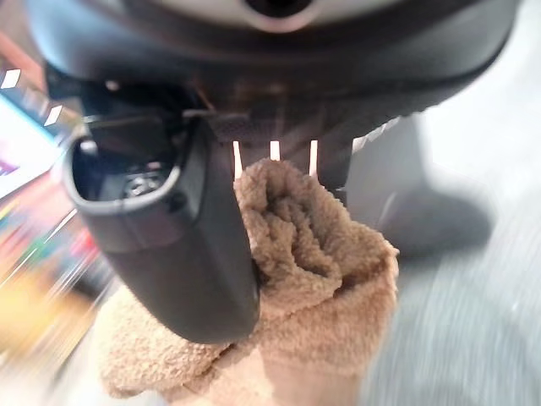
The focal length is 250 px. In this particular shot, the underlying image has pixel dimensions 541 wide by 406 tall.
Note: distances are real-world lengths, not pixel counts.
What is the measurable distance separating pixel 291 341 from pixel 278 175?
70 millimetres

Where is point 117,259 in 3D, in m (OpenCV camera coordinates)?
(-0.036, 0.011, 0.061)

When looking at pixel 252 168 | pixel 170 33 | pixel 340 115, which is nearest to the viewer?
pixel 170 33

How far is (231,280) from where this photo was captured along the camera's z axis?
3.08 inches

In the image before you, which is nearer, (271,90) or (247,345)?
(271,90)

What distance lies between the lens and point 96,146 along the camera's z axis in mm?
58

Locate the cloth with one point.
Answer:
[314, 280]

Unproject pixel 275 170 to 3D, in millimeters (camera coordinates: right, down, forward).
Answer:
(3, -15, 94)

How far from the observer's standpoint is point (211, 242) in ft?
0.216

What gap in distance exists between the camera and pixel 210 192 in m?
0.063

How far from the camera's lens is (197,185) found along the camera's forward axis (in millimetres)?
59

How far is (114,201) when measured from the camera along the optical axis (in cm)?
5.4

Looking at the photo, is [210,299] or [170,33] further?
[210,299]

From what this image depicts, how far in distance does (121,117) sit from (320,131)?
5.4 cm

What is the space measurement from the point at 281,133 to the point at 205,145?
26 millimetres

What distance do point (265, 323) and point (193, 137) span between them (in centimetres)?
8.1

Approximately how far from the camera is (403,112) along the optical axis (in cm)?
6.4

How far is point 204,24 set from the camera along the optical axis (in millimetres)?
43
